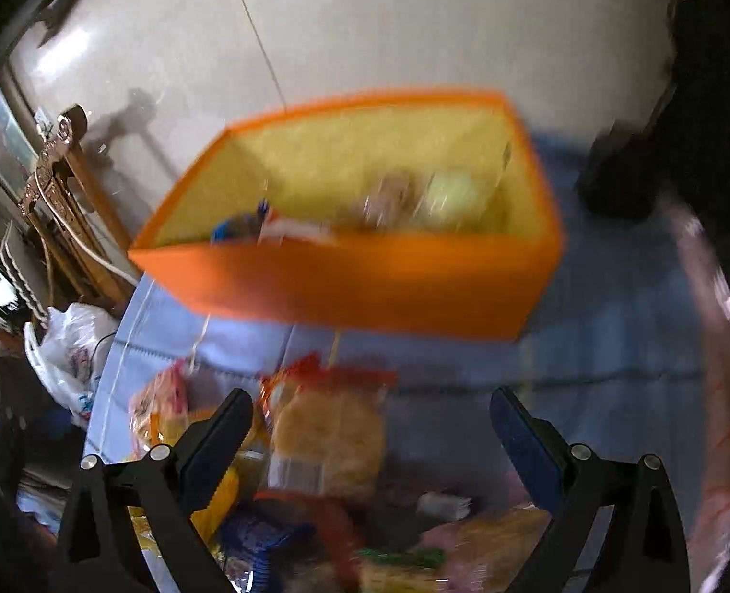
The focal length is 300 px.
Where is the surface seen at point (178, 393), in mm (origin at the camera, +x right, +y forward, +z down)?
(-177, 228, 90)

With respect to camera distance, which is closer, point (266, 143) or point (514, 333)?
point (514, 333)

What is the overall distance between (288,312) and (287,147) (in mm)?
208

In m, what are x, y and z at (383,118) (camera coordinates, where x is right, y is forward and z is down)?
(0.018, 0.265, -0.184)

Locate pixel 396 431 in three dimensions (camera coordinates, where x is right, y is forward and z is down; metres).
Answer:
(0.022, 0.191, 0.094)

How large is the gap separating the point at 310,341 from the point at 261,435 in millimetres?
89

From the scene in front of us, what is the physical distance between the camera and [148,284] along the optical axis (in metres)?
0.343

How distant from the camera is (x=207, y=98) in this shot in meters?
0.301

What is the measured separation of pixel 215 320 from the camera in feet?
0.915

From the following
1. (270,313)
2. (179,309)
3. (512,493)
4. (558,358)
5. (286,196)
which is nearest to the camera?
(512,493)

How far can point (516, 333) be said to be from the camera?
198 millimetres

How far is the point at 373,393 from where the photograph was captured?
0.686 feet

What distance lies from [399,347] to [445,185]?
16.4 centimetres

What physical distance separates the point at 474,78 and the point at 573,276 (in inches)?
8.93

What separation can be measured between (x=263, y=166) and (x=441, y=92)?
0.235 meters

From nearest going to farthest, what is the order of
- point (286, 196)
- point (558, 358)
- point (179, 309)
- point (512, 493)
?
point (512, 493) → point (558, 358) → point (179, 309) → point (286, 196)

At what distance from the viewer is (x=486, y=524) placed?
12.6 centimetres

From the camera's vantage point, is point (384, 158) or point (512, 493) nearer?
point (512, 493)

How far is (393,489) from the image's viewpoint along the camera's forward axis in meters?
0.170

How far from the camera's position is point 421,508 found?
158mm

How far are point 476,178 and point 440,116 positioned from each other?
7.5cm

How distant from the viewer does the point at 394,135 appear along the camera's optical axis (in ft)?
0.914

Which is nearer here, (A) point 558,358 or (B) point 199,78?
(A) point 558,358
